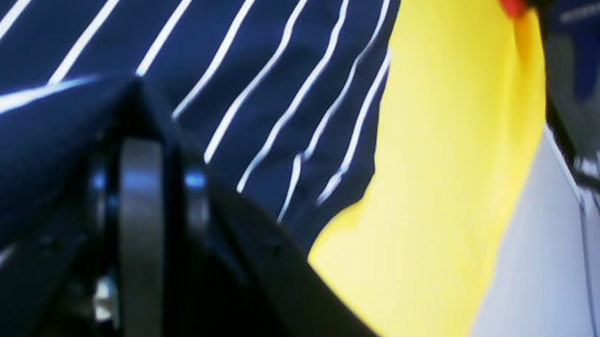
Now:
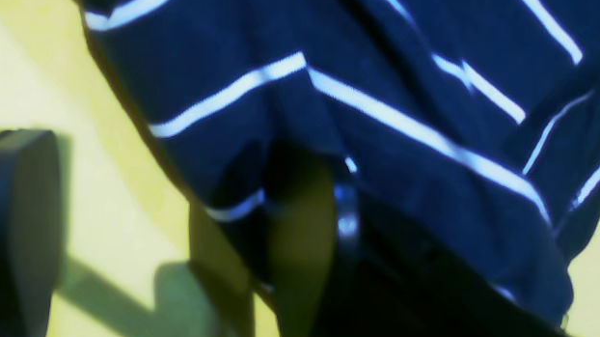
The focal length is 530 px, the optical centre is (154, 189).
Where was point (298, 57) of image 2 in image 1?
hidden
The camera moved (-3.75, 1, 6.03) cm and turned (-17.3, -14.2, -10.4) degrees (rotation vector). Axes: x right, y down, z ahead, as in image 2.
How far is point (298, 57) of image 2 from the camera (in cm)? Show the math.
Match in image 1: hidden, so can't triangulate
Depth by eye ≈ 12.4 cm
